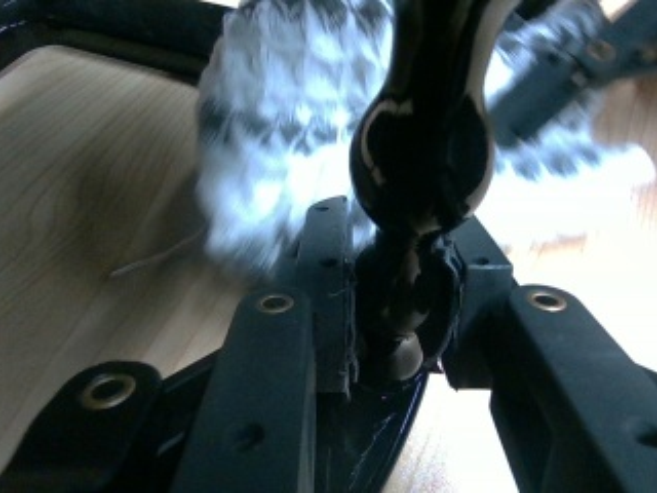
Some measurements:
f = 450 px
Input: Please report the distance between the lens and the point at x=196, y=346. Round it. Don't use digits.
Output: Twelve centimetres.
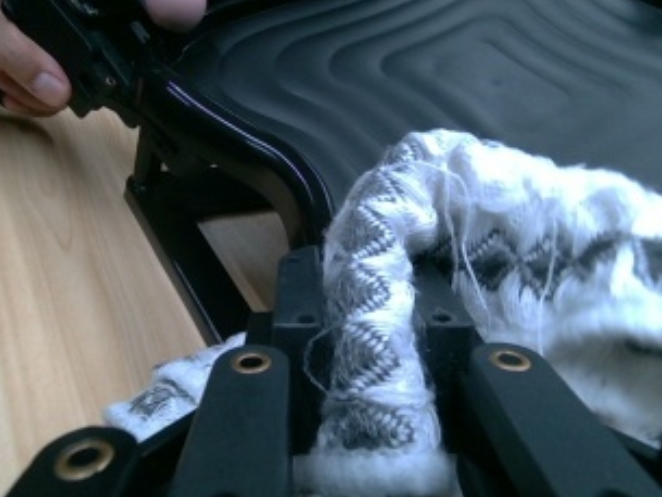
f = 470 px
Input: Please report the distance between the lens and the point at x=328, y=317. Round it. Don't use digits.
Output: Eight centimetres.
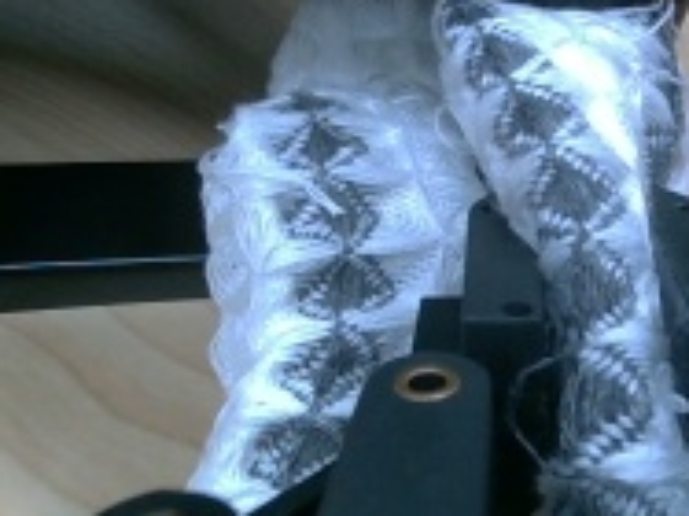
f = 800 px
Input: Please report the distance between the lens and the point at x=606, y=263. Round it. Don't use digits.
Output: Eight centimetres.
